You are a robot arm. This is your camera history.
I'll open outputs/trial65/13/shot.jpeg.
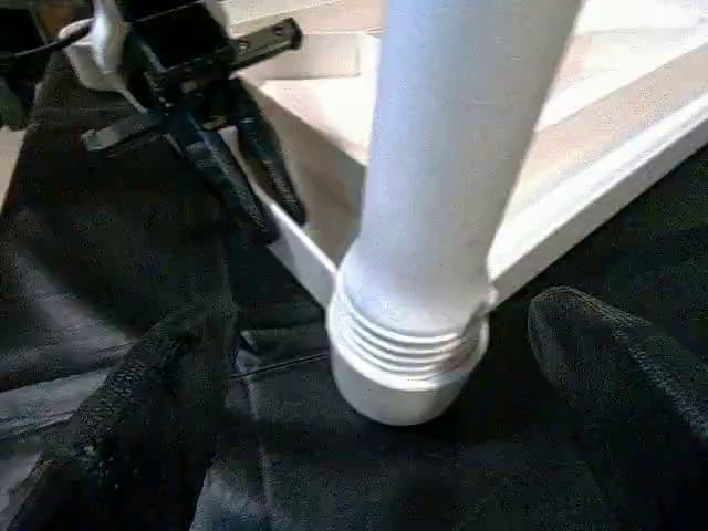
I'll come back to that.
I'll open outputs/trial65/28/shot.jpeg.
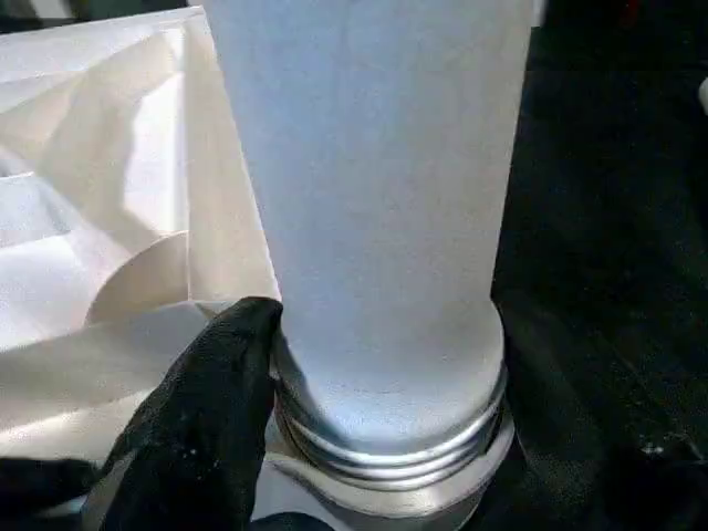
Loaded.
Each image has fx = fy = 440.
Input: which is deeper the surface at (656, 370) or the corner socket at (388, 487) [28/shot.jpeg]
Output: The surface at (656, 370).
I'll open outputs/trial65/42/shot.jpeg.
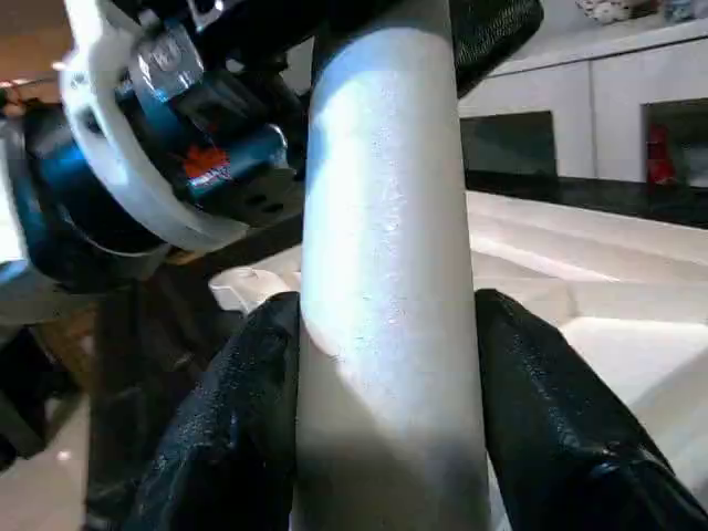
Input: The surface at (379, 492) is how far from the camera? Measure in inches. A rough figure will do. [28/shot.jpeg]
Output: About 3 in.
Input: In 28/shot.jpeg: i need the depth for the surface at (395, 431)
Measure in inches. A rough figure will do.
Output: About 3 in.
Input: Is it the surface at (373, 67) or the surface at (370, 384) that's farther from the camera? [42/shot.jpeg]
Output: The surface at (373, 67).
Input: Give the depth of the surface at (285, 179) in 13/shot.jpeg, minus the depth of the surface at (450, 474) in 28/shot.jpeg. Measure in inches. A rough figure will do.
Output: 5 in.
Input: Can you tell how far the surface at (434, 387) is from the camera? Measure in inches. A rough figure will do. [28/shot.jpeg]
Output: About 3 in.
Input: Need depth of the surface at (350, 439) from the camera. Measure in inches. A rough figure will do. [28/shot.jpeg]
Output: About 3 in.
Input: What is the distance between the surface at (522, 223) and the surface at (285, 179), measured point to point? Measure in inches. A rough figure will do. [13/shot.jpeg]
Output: About 5 in.
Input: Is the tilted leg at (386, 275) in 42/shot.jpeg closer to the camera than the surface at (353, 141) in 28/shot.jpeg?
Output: Nope.
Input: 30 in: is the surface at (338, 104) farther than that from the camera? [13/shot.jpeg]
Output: Nope.
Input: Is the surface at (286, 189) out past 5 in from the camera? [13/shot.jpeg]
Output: Yep.
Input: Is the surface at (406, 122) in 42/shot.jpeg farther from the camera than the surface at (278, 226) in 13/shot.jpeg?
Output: Nope.
